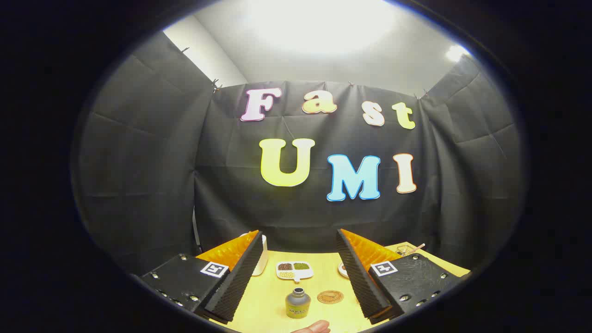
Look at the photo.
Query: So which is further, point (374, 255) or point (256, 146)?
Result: point (256, 146)
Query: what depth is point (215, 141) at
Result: approximately 0.828 m
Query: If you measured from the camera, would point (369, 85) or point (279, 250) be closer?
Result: point (279, 250)
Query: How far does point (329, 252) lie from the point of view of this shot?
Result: approximately 0.735 m
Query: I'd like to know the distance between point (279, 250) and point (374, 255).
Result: approximately 0.808 m
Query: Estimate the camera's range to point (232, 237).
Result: approximately 0.748 m
